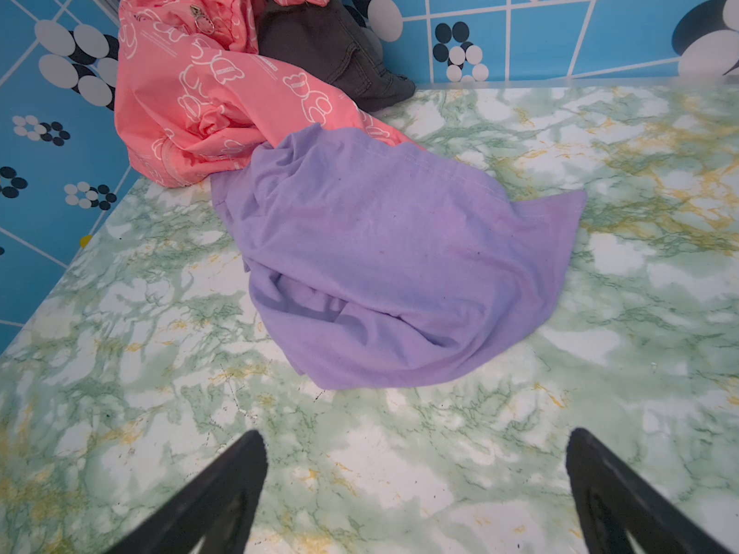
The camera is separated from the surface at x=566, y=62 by 38 cm.
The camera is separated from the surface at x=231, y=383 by 36 cm.
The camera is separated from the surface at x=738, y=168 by 25 cm.
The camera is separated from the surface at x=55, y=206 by 63 cm.
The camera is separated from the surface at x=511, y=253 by 29 cm.
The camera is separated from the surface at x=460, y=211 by 32 cm.
